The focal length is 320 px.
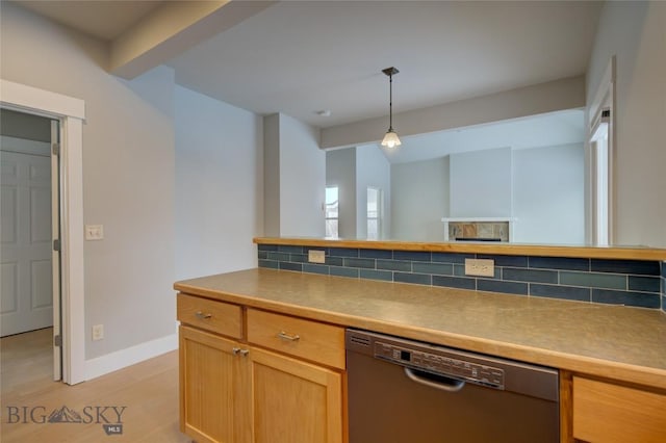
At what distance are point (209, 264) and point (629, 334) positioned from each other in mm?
3577

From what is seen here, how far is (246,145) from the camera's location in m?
4.17

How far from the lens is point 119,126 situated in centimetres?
263

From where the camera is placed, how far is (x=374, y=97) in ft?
12.4

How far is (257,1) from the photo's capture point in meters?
1.69

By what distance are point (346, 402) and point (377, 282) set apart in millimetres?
634

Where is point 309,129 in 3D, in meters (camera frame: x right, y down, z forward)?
(-0.35, -1.38, 4.85)

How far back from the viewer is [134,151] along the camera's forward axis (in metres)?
2.73

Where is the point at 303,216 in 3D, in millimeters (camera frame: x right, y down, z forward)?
(-428, -68, 4684)

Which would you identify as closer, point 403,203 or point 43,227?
point 43,227

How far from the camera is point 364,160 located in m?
6.80

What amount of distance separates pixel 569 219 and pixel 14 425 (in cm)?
749

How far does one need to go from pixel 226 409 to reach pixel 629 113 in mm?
2405

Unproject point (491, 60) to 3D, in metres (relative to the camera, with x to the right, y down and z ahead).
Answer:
(1.44, -1.46, 2.95)

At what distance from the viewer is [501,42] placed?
2.65 m

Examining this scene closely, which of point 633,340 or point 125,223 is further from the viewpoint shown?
point 125,223

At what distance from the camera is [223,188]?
12.7ft

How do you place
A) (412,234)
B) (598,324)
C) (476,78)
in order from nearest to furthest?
1. (598,324)
2. (476,78)
3. (412,234)

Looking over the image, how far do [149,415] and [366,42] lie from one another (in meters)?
3.07

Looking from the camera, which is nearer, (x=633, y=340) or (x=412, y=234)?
(x=633, y=340)

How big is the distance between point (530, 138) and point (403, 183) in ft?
8.70

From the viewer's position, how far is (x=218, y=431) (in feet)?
4.84

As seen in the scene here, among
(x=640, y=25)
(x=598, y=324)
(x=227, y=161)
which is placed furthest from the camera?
(x=227, y=161)
